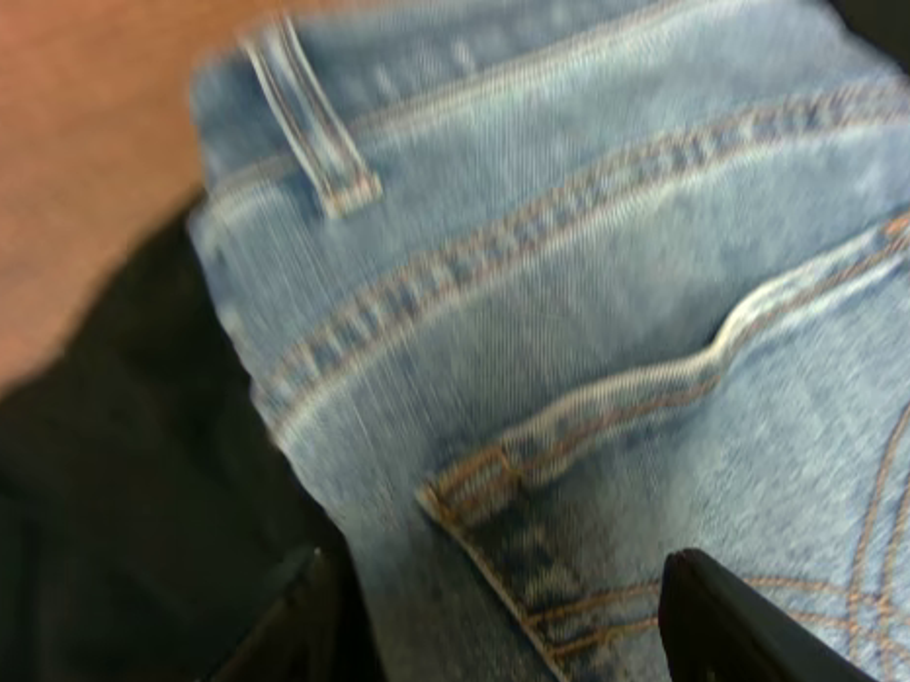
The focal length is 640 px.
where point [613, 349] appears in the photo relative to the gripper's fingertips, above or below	Above.
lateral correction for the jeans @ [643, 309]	Right.
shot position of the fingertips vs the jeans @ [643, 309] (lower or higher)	Lower.
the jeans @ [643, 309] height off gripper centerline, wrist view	21 mm up.
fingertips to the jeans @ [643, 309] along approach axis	60 mm.
